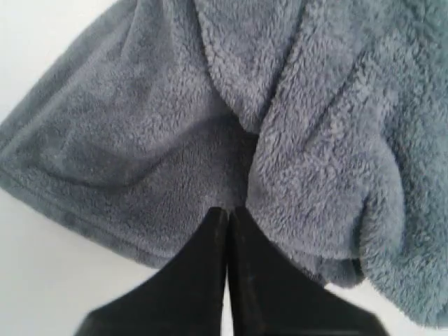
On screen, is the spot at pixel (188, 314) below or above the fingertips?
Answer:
Below.
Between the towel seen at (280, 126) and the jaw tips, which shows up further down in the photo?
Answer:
The jaw tips.
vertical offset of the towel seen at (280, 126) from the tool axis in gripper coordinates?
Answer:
2.9 centimetres up.
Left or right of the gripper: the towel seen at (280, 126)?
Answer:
Right.
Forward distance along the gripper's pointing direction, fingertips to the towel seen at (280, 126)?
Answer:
5.6 centimetres.
